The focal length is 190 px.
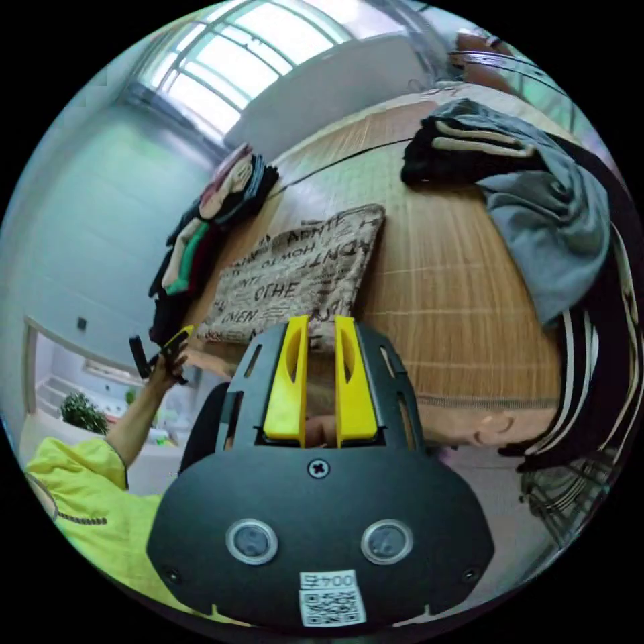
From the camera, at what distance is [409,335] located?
0.894 feet

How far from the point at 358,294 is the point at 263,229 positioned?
26.63 inches

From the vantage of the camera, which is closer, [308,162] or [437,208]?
[437,208]

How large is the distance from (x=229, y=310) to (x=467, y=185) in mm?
775

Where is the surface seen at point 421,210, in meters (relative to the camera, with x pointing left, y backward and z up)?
(-0.219, -0.340, 0.266)

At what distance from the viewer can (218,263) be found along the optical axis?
1011 millimetres

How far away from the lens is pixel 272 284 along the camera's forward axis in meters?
0.484

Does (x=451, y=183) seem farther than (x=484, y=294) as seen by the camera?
Yes

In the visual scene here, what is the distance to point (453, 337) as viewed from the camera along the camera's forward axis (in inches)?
9.23

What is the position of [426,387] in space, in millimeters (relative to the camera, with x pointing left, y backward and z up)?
(-143, -233, -82)

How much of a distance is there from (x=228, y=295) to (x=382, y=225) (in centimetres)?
59.0

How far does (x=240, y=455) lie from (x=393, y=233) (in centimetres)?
43.3

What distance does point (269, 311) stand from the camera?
1.396 feet

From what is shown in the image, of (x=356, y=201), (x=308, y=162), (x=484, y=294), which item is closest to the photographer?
(x=484, y=294)

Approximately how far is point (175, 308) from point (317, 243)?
1287 mm

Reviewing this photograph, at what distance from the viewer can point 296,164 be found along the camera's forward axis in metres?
0.975

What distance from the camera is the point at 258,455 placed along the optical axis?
0.049 metres

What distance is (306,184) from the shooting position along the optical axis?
0.730 m

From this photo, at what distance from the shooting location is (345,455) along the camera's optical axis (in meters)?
0.049

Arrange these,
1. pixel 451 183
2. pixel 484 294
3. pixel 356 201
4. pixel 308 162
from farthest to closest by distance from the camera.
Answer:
pixel 308 162
pixel 356 201
pixel 451 183
pixel 484 294

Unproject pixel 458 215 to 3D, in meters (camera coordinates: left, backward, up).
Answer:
(-0.277, -0.286, 0.234)

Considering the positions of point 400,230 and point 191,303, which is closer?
point 400,230

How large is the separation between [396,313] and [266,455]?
291 mm
